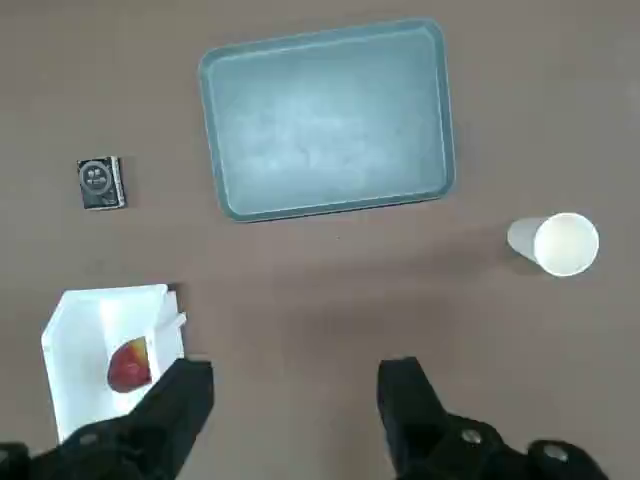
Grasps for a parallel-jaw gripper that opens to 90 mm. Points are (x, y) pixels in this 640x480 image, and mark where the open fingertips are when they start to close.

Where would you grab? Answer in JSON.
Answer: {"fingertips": [[78, 184], [134, 195]]}

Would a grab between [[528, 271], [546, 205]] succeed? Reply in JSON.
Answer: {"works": true}

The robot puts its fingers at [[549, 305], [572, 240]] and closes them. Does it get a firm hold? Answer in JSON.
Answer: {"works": false, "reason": "finger_hits_object"}

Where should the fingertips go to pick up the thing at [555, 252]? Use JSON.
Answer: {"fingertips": [[543, 275], [563, 208]]}

